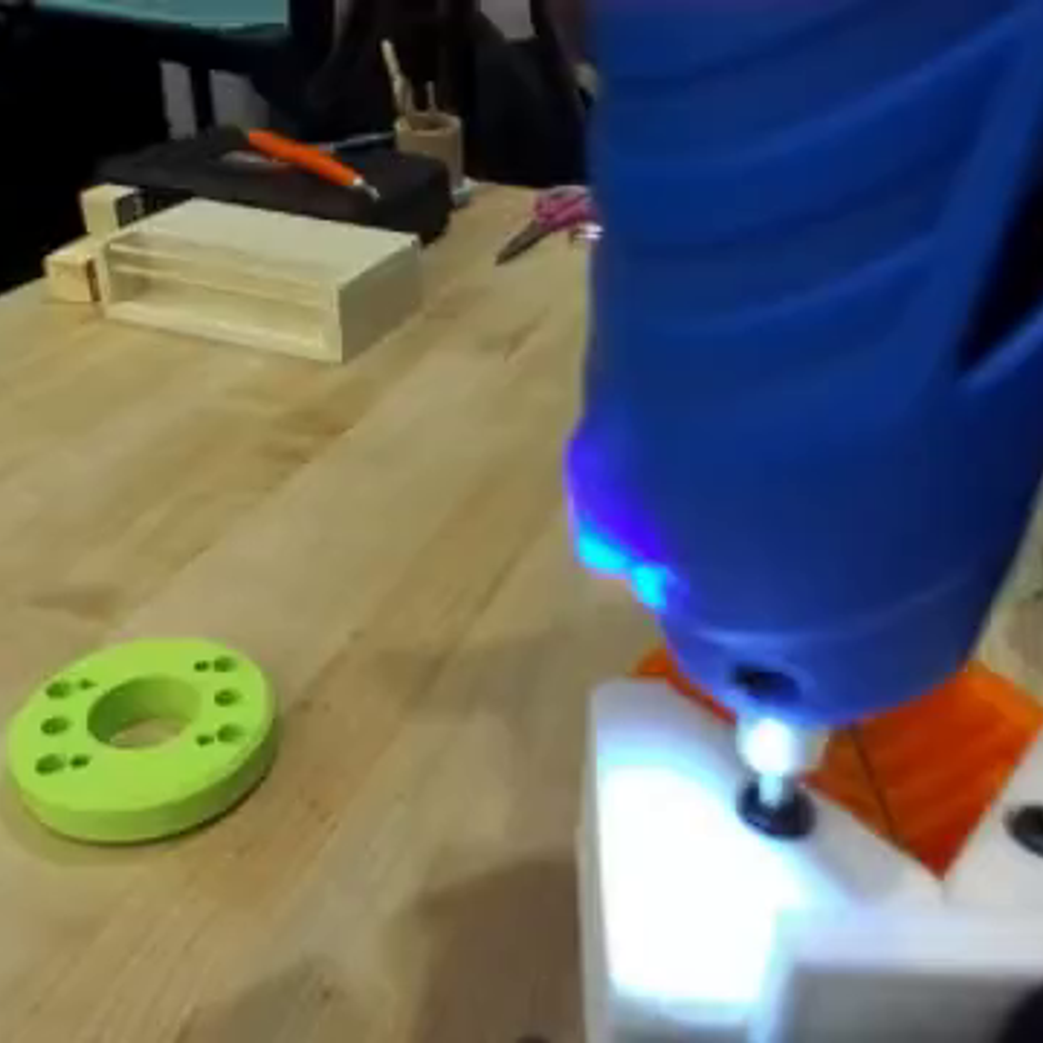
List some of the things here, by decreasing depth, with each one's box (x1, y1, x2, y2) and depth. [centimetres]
- pink scissors: [495, 185, 597, 264]; 93.8 cm
- wooden pen holder: [394, 110, 464, 188]; 89.8 cm
- orange pen: [246, 130, 380, 200]; 84.1 cm
- black pouch: [99, 127, 452, 240]; 81.6 cm
- wooden box: [99, 200, 423, 362]; 64.9 cm
- yellow plastic object: [9, 640, 275, 843]; 38.0 cm

